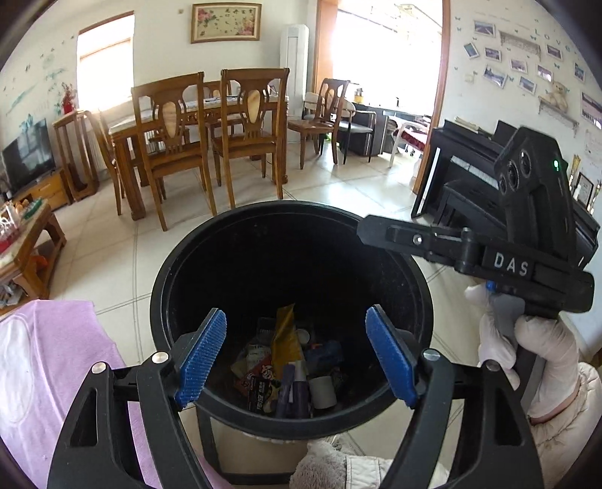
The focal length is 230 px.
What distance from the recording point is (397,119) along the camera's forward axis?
8.680ft

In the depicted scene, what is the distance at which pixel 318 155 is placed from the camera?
8.802 feet

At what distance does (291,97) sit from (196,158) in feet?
6.803

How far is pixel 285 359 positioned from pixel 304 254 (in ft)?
0.589

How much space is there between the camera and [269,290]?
389 millimetres

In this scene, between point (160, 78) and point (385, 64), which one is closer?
point (160, 78)

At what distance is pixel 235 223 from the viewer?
0.288m

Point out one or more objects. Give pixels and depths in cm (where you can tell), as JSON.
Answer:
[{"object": "round black trash bin", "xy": [165, 278], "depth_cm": 20.1}, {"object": "lilac cloth", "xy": [41, 376]}, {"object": "black piano", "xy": [470, 165]}, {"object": "low coffee table", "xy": [26, 240]}]

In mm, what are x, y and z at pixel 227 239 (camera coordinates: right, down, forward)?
(-87, -16, 288)

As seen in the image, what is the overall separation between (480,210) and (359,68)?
10.859 ft

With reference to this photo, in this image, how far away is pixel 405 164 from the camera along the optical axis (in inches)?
111.02

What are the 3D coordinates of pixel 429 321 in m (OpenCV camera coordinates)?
(0.126, 0.065, 0.186)

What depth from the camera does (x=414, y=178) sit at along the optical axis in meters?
2.412

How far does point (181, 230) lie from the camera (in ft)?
4.726

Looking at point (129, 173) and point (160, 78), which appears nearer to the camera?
point (129, 173)

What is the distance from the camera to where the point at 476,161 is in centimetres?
101.9

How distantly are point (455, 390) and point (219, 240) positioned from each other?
0.901 ft

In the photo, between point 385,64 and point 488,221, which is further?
point 385,64
